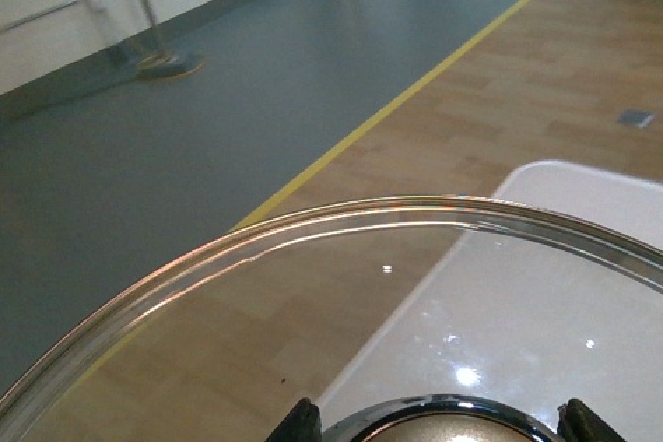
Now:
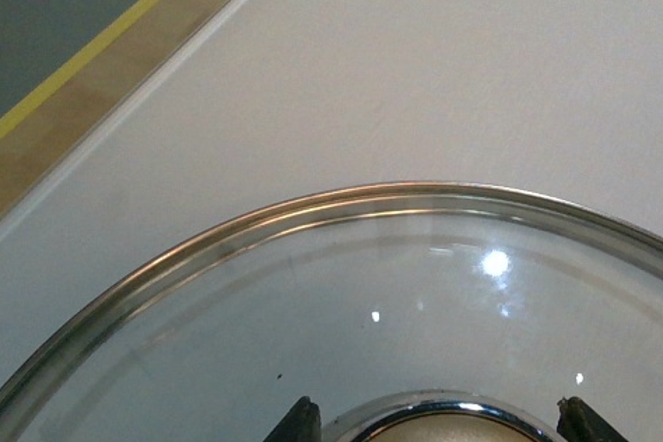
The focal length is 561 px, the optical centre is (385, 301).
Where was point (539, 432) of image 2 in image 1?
on the gripper
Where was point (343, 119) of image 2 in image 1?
hidden
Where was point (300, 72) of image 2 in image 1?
hidden
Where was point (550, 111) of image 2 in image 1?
hidden
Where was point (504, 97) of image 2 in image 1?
hidden
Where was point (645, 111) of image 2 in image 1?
hidden
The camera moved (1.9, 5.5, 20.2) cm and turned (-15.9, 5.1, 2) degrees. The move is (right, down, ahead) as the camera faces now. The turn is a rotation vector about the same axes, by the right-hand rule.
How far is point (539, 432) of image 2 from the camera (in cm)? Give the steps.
In image 1: it moves with the camera, so can't triangulate
Depth by eye ≈ 8.2 cm
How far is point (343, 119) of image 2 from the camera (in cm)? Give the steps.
In image 1: hidden, so can't triangulate
Depth by eye ≈ 23.0 cm
